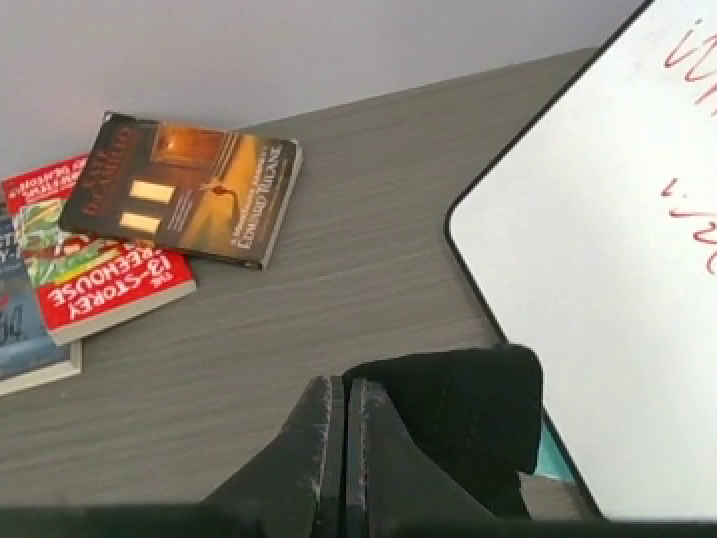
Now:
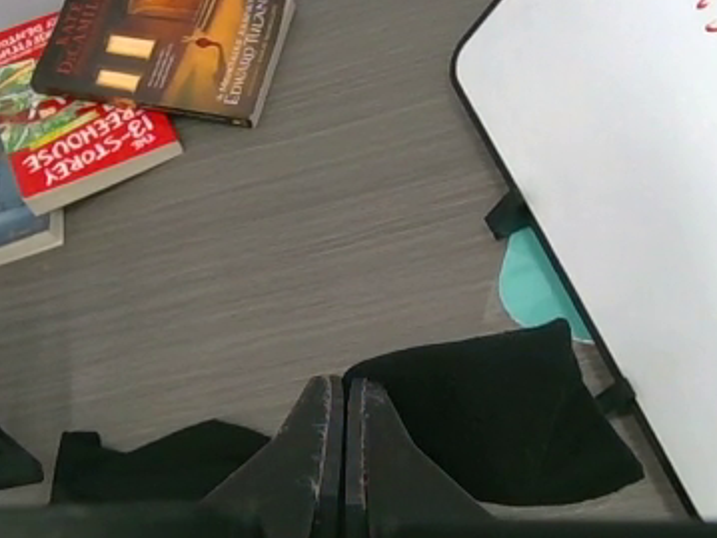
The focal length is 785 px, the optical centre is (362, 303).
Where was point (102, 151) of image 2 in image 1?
[123, 287]
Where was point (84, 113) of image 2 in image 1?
[106, 251]
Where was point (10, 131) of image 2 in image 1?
[37, 265]
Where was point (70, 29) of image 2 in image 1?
[96, 173]
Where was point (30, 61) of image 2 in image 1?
[57, 200]
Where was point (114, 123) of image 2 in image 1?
[134, 261]
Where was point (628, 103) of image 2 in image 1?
[604, 271]
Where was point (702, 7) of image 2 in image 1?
[666, 195]
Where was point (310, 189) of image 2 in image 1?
[315, 329]
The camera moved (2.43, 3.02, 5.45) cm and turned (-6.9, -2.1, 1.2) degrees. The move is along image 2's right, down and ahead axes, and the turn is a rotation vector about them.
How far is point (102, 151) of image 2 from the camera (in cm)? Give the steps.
Match in image 1: (123, 287)
Lens distortion: small
Corrected for the turn = (123, 287) rotated by (6.9, 2.1, -1.2) degrees = (151, 197)
Disparity in x = 151 − 102 = 49 px
Pixels from centre = 151 − 362 = -211 px
Depth = (focal length × move right − pixels from centre × move ahead) / disparity = (785 × 2.43 − (-211) × 5.45) / 49 = (1907.55 − (-1149.95)) / 49 = 3057.5 / 49 = 62.4 cm
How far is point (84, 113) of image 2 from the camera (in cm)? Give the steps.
Match in image 1: (106, 251)
Lens distortion: small
Corrected for the turn = (106, 251) rotated by (6.9, 2.1, -1.2) degrees = (132, 161)
Disparity in x = 132 − 84 = 48 px
Pixels from centre = 132 − 362 = -230 px
Depth = (focal length × move right − pixels from centre × move ahead) / disparity = (785 × 2.43 − (-230) × 5.45) / 48 = (1907.55 − (-1253.5)) / 48 = 3161.05 / 48 = 65.9 cm
